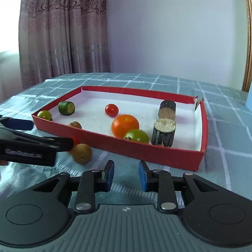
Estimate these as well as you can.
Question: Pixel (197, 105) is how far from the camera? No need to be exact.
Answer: 30 centimetres.

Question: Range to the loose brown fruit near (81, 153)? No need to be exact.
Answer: 18 centimetres.

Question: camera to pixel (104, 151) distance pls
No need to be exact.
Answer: 21 centimetres.

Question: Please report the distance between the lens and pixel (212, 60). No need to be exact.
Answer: 83 centimetres.

